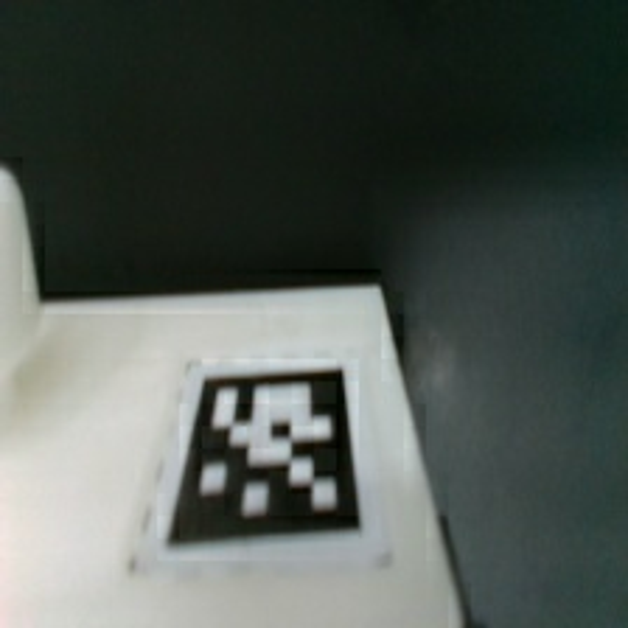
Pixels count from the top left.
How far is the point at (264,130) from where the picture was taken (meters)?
The point at (264,130) sits about 0.088 m away.
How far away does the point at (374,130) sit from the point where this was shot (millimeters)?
89 mm or so.
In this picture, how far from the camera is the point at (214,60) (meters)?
I'd say 0.084 m.
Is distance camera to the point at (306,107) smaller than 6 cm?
No.
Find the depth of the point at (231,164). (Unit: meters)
0.089 m or so.
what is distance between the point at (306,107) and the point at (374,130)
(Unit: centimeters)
It comes to 1.4 cm.
